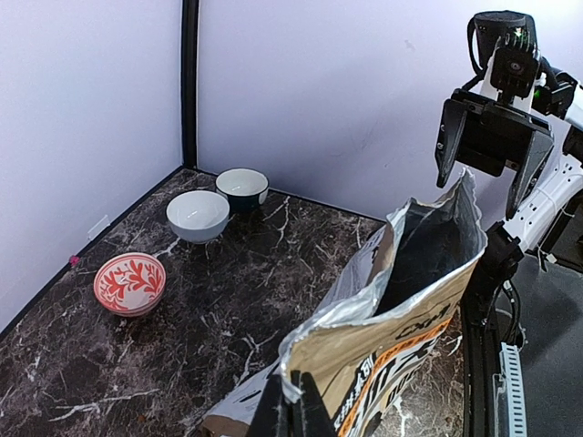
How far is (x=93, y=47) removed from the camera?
0.425 metres

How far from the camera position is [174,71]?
0.675 metres

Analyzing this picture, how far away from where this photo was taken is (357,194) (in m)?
0.763

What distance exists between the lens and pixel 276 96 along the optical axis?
2.268 feet

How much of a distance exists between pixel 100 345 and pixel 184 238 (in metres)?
0.236

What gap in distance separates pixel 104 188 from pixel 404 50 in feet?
2.238

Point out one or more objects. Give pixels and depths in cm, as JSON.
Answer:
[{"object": "dark bowl", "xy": [242, 186], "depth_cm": 65.8}, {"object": "white bowl", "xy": [198, 215], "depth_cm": 58.4}, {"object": "red-patterned bowl", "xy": [128, 282], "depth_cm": 45.9}]

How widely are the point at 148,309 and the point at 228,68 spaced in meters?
0.572

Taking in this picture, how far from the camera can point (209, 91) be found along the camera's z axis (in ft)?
2.416

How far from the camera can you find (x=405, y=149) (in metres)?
0.660

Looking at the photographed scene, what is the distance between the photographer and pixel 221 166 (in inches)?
33.38

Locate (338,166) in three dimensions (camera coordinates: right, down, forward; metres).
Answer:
(0.131, -0.129, 0.739)

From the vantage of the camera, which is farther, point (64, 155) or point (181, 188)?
point (181, 188)

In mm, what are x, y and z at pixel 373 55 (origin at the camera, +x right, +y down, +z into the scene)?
(186, -344, 573)

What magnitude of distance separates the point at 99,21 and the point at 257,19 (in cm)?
34.3

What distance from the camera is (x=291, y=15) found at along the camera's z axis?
1.892 ft

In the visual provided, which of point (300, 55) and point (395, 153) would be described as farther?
point (395, 153)

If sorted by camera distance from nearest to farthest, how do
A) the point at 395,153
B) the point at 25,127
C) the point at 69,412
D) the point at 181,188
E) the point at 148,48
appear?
1. the point at 69,412
2. the point at 25,127
3. the point at 148,48
4. the point at 395,153
5. the point at 181,188
